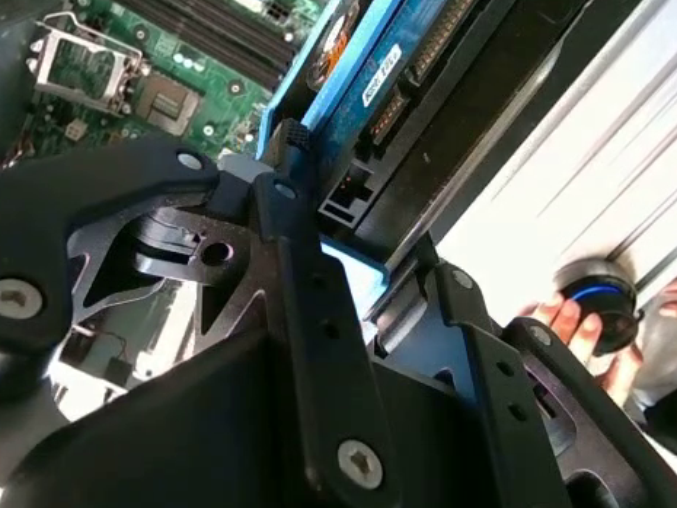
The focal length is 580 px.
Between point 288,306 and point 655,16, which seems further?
point 655,16

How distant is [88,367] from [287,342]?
0.314 meters

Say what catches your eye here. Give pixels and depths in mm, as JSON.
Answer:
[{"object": "round button", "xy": [597, 294], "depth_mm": 478}, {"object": "green board", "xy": [181, 28], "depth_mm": 378}, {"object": "disk", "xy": [422, 64], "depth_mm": 119}]

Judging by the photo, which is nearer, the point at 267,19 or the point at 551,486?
the point at 551,486

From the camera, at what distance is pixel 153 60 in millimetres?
396

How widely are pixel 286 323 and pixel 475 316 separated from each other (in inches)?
2.01

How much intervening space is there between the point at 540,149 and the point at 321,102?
336 millimetres

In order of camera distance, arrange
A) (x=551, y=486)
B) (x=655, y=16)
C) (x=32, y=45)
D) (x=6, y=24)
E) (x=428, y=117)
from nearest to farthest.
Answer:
(x=551, y=486), (x=428, y=117), (x=6, y=24), (x=32, y=45), (x=655, y=16)

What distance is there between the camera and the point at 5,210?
2.94 inches

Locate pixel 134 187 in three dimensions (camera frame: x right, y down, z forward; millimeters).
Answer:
(-34, -11, 93)

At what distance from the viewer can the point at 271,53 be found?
1.273 ft

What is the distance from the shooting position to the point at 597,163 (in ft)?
1.477

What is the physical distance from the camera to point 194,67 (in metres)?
0.398

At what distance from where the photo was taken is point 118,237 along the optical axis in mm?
103

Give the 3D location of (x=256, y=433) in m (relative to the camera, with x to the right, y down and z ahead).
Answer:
(-0.010, 0.022, 0.071)

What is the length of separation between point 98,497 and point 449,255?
459mm

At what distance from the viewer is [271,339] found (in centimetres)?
8.4

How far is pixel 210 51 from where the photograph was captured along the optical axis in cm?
38.7
